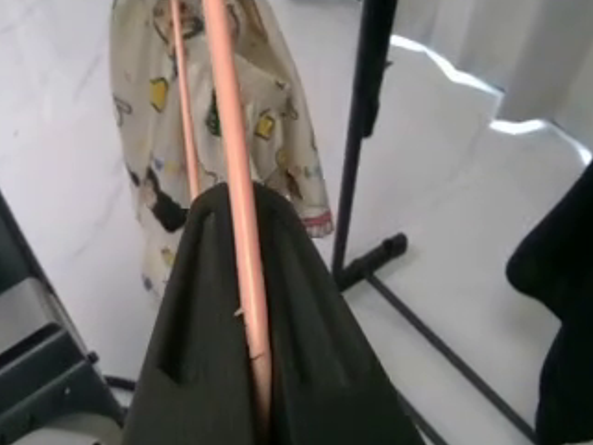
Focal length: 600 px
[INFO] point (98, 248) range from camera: 135.9 cm.
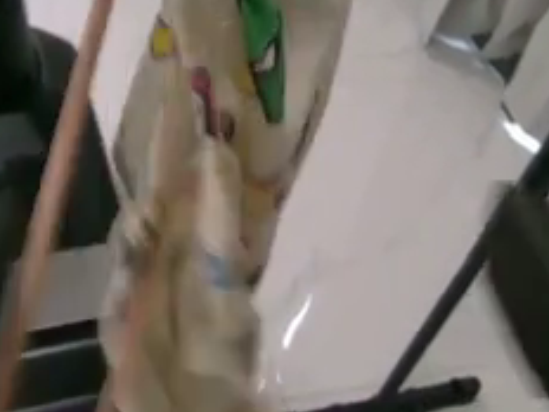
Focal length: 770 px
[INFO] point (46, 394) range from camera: 39.6 cm.
